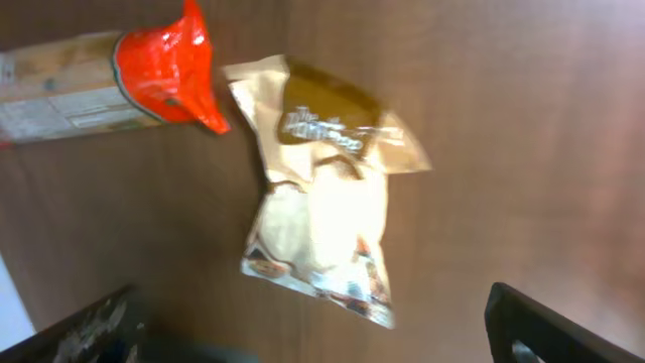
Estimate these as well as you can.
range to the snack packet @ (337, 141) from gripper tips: 5.2 in.
